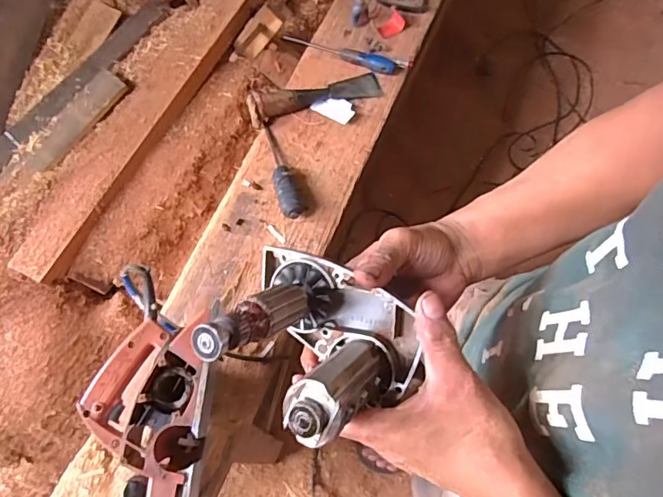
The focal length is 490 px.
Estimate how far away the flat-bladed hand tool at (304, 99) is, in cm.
87.6
